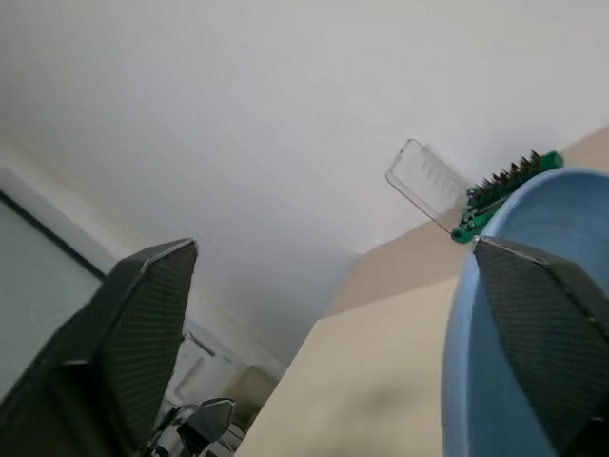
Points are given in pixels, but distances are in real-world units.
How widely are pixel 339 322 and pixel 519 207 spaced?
24.76 inches

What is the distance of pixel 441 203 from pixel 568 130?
0.194m

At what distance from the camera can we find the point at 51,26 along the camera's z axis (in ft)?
2.891

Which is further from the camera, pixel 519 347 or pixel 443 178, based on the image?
pixel 443 178

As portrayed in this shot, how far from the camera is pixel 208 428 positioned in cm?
28.9

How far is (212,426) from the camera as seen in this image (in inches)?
11.29

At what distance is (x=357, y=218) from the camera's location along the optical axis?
0.816 meters

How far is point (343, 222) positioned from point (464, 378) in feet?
2.495

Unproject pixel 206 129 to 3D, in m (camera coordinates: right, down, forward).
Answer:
(-0.214, -0.228, 0.859)

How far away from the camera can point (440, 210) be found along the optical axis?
60.2 centimetres

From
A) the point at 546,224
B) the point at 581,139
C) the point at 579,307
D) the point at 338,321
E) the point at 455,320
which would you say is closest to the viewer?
the point at 579,307

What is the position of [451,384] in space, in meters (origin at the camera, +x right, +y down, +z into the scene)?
(0.036, 0.037, 0.088)

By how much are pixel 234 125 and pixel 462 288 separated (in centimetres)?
76.9

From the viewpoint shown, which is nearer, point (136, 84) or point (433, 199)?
point (433, 199)

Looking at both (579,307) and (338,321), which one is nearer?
(579,307)

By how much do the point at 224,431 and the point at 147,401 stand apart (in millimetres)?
254

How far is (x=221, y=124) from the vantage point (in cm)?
82.6

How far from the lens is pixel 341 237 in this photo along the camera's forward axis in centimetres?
88.3

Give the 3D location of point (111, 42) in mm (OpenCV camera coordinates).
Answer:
(-420, -417, 825)

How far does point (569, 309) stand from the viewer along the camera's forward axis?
6.5cm

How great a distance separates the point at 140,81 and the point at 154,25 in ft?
0.507

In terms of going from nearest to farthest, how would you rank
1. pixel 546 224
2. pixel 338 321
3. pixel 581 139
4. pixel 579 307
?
1. pixel 579 307
2. pixel 546 224
3. pixel 581 139
4. pixel 338 321

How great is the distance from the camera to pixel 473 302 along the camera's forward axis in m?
0.098
